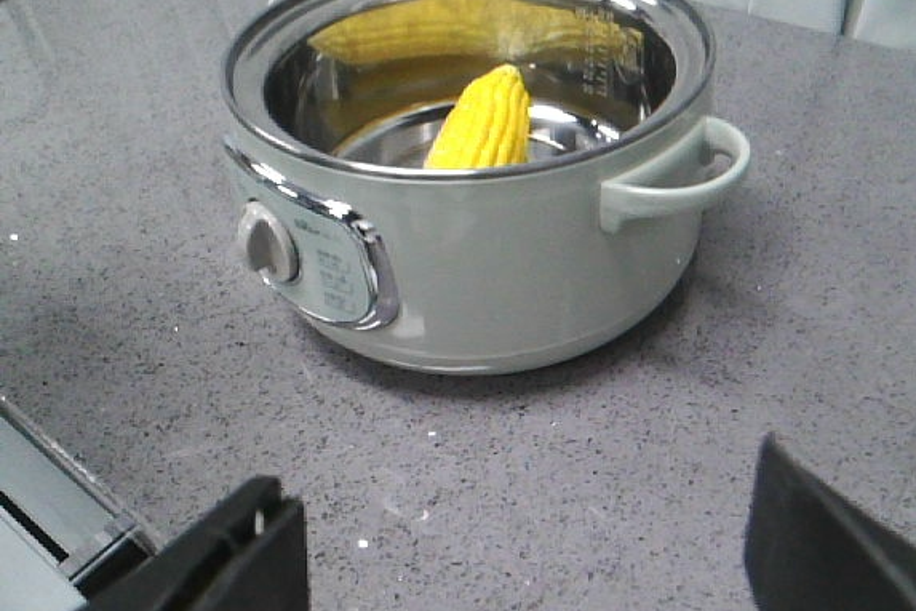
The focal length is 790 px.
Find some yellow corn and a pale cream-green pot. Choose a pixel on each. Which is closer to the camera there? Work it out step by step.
Yellow corn: at (480, 117), depth ≈ 42.1 cm
Pale cream-green pot: at (480, 264), depth ≈ 33.2 cm
Depths: 33.2 < 42.1
Closer to the camera: pale cream-green pot
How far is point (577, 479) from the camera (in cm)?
36.2
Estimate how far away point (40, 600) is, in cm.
33.1
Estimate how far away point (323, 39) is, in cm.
44.0
